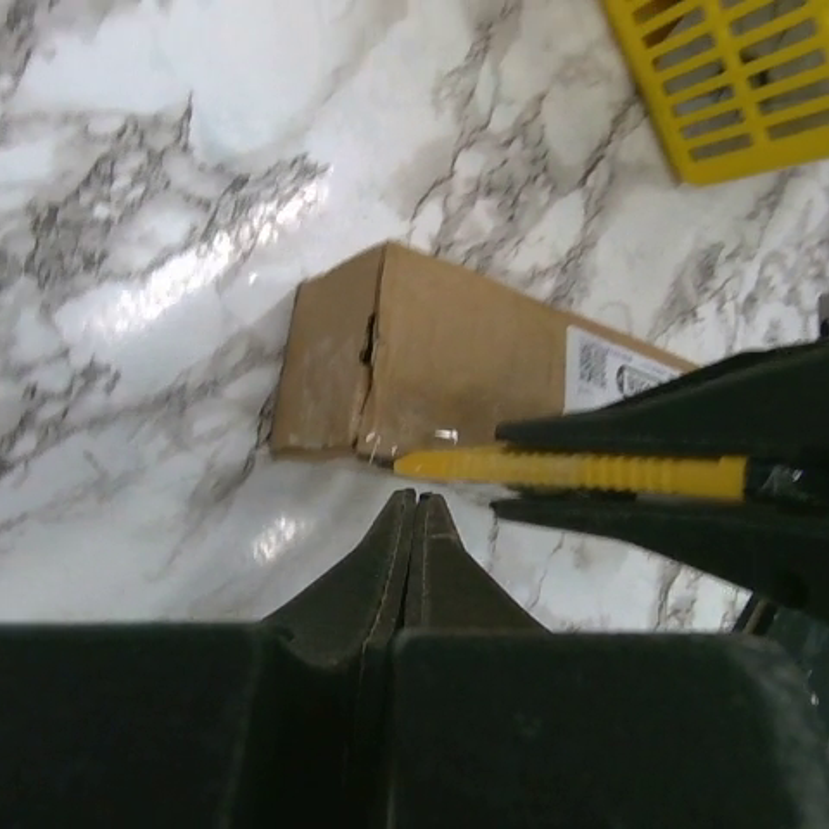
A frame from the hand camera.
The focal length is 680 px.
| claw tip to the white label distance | 15 cm |
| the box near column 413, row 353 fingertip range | 8 cm |
